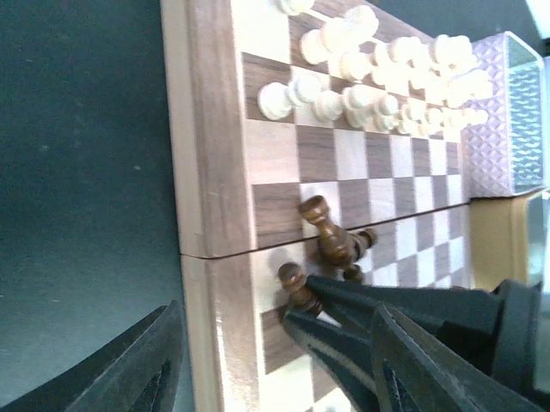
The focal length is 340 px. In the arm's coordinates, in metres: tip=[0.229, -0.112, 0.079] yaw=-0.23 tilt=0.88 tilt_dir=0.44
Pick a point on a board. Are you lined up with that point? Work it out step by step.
Board: pixel (249, 366)
Spot straight below the gripper: (166, 288)
Gap right in the picture ~ 0.029 m
Gap up in the picture ~ -0.034 m
Picture right, in the arm's axes = (cos(yaw), sin(yaw)) = (cos(-0.23), sin(-0.23)) = (0.974, -0.228)
Picture up, in the arm's axes = (-sin(yaw), cos(yaw)) = (0.228, 0.974)
Move = gap right * picture right + gap up * picture up = 0.029 * (0.974, -0.228) + (-0.034) * (0.228, 0.974) = (0.020, -0.040) m
New position = tip + move = (0.229, -0.112) + (0.020, -0.040) = (0.249, -0.152) m
Length of the move = sqrt(0.020**2 + (-0.040)**2) = 0.045 m
Lined up (within 0.02 m)? 0.045 >= 0.02, so no
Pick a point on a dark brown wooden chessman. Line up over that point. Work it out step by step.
Dark brown wooden chessman: pixel (342, 248)
Spot straight below the gripper: (166, 288)
Gap right in the picture ~ 0.073 m
Gap up in the picture ~ 0.016 m
Picture right, in the arm's axes = (cos(yaw), sin(yaw)) = (cos(-0.23), sin(-0.23)) = (0.974, -0.228)
Picture up, in the arm's axes = (-sin(yaw), cos(yaw)) = (0.228, 0.974)
Move = gap right * picture right + gap up * picture up = 0.073 * (0.974, -0.228) + 0.016 * (0.228, 0.974) = (0.075, -0.001) m
New position = tip + move = (0.229, -0.112) + (0.075, -0.001) = (0.304, -0.113) m
Length of the move = sqrt(0.075**2 + (-0.001)**2) = 0.075 m
Lined up already (within 0.02 m)? 0.075 >= 0.02, so no
